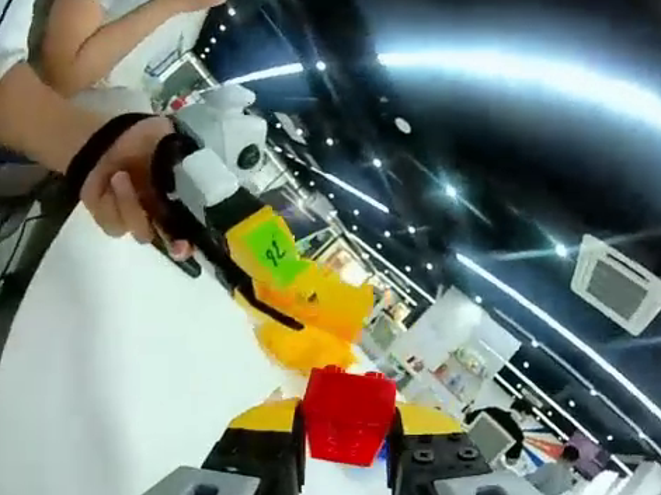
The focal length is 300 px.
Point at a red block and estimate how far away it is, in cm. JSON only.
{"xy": [347, 408], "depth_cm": 9.7}
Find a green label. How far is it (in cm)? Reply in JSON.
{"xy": [270, 240], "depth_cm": 13.2}
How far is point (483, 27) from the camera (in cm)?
145.1
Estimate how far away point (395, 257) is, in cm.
535.3
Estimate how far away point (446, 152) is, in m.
2.998
